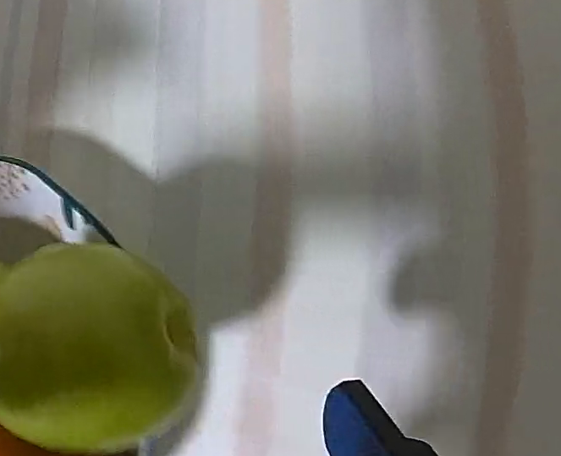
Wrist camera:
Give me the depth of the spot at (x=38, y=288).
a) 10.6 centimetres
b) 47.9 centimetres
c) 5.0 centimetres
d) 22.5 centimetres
a
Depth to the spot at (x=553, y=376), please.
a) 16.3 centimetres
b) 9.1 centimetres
a
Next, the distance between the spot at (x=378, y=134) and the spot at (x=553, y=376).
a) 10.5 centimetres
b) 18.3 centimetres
a
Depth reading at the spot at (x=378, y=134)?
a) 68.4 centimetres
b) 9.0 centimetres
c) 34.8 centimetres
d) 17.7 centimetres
d
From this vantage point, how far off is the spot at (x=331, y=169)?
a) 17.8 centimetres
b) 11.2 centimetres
a
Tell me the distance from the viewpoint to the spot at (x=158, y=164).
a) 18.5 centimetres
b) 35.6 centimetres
a
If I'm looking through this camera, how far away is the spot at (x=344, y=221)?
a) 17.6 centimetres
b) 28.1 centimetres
a
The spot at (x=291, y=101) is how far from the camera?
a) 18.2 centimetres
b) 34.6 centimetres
a
